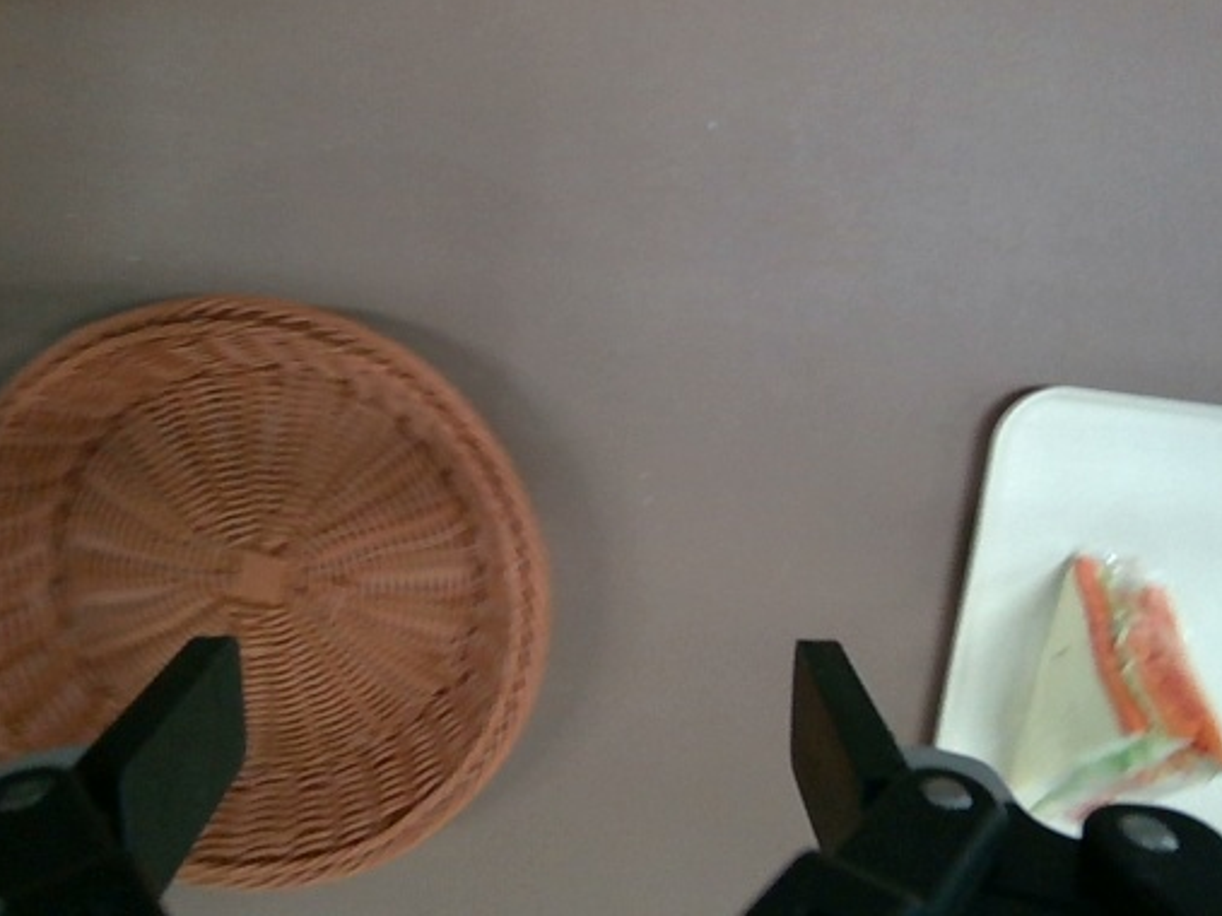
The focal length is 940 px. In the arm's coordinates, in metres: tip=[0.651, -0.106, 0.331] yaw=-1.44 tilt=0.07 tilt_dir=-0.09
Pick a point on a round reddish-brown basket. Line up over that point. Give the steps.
Round reddish-brown basket: at (239, 567)
Where the gripper would land: (557, 392)
Offset right in the picture ≈ -0.162 m
Offset up in the picture ≈ -0.086 m
Picture right, in the arm's axes = (cos(yaw), sin(yaw)) = (cos(-1.44), sin(-1.44)) = (0.130, -0.991)
Picture up, in the arm's axes = (-sin(yaw), cos(yaw)) = (0.991, 0.130)
Move = offset right · picture right + offset up · picture up = -0.162 · (0.130, -0.991) + (-0.086) · (0.991, 0.130) = (-0.106, 0.149) m
New position = tip + move = (0.651, -0.106) + (-0.106, 0.149) = (0.545, 0.043) m
Length of the move = √((-0.106)² + 0.149²) = 0.183 m
Already lined up (within 0.02 m)? 0.183 ≥ 0.02, so no
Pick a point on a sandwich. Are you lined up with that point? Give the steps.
Sandwich: at (1131, 688)
Where the gripper would land: (557, 392)
Offset right in the picture ≈ 0.266 m
Offset up in the picture ≈ -0.131 m
Picture right, in the arm's axes = (cos(yaw), sin(yaw)) = (cos(-1.44), sin(-1.44)) = (0.130, -0.991)
Picture up, in the arm's axes = (-sin(yaw), cos(yaw)) = (0.991, 0.130)
Move = offset right · picture right + offset up · picture up = 0.266 · (0.130, -0.991) + (-0.131) · (0.991, 0.130) = (-0.095, -0.281) m
New position = tip + move = (0.651, -0.106) + (-0.095, -0.281) = (0.556, -0.387) m
Length of the move = √((-0.095)² + (-0.281)²) = 0.297 m
Lined up (within 0.02 m)? 0.297 ≥ 0.02, so no
